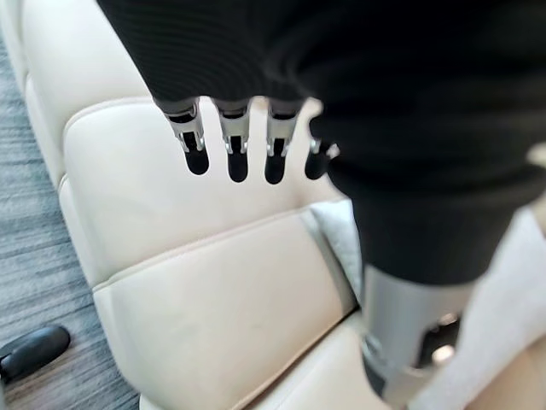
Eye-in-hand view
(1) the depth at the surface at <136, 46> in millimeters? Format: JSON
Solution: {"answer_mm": 66}
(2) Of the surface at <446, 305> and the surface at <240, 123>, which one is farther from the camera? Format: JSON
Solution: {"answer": "surface at <240, 123>"}
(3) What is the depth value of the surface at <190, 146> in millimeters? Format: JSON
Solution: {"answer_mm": 152}
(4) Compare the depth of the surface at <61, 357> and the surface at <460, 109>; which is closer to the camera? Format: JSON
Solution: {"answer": "surface at <460, 109>"}
